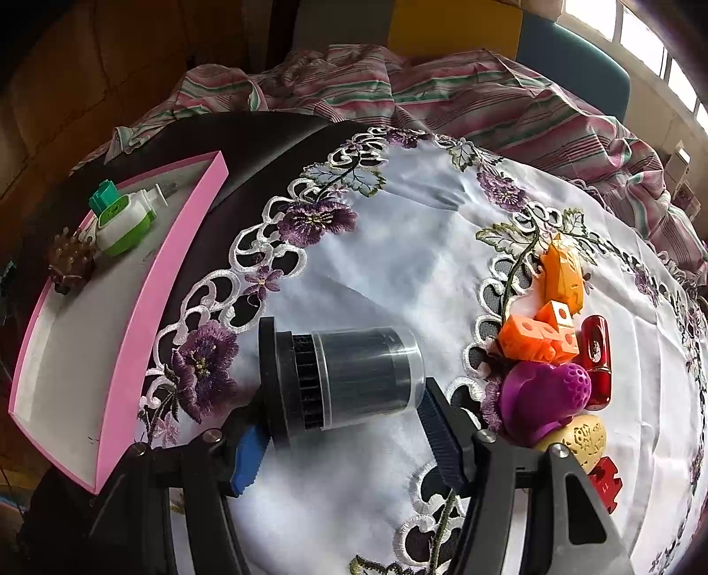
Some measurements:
pixel <411, 288> depth (from camera) (mm):
173
pixel <298, 194> depth (from camera) (mm):
220
pixel <425, 201> depth (from camera) (mm):
217
